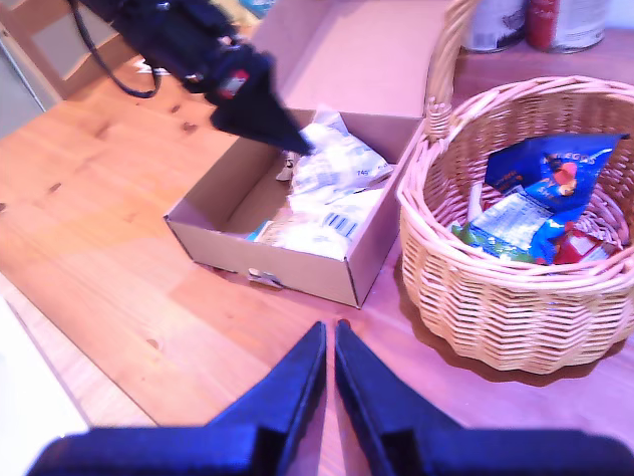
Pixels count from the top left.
**Question:** Which of these is closer to the viewer: the spot at x=238, y=208 or the spot at x=200, y=414?
**Answer:** spot at x=200, y=414

**Question:** Estimate how far from the lens the reddish wooden table near x=126, y=269 is. (Unit: centimetres) Leave out the unit.
**Answer:** 49.9

**Question:** i need the depth for the spot at x=565, y=219
(Unit: centimetres) Leave out the unit.
**Answer:** 28.6

**Question:** By how much does the camera's distance to the spot at x=198, y=43 exceed its distance to the spot at x=552, y=312 in centimetres? Leave out the unit.
**Answer:** 4.4

**Question:** How far from the camera would you say the spot at x=425, y=155 is in centimetres? Leave out the unit.
**Answer:** 34.1

